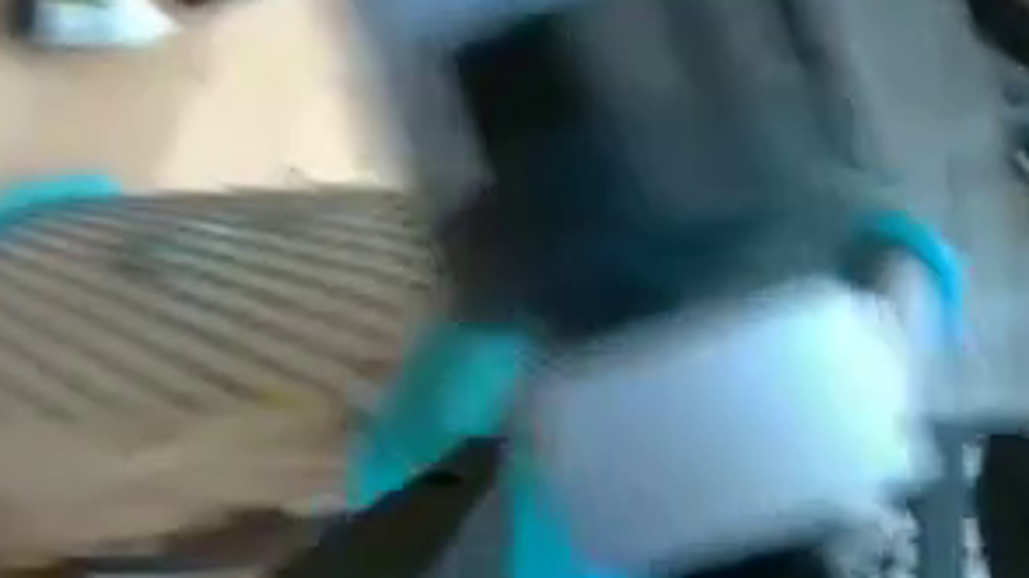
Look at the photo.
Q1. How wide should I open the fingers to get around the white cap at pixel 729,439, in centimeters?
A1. 1.7 cm

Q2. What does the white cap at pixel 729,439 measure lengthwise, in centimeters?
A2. 2.8 cm

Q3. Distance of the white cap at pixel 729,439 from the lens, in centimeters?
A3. 7.5 cm

